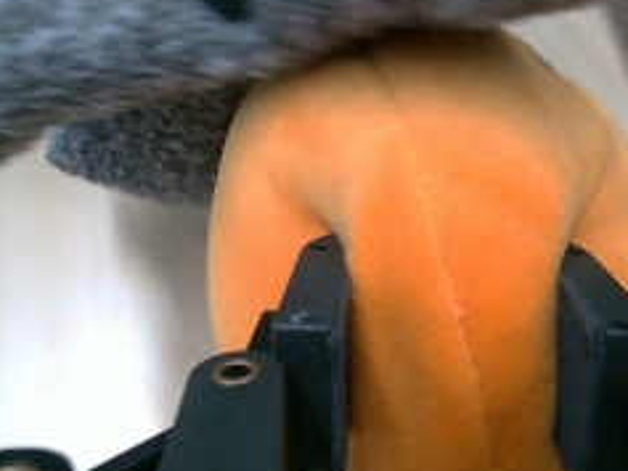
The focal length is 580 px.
The point at (x=414, y=400) lies at roughly 8.0 cm from the camera.
From the viewpoint, the point at (x=19, y=72) is farther than the point at (x=359, y=78) by approximately 2.2 cm.
For the point at (x=533, y=427) versus the point at (x=263, y=64), closer to the camera is the point at (x=533, y=427).
The estimated depth of the point at (x=43, y=318) from the camera is 21.3 cm.
The point at (x=165, y=363) lies at roughly 20.1 cm from the camera.
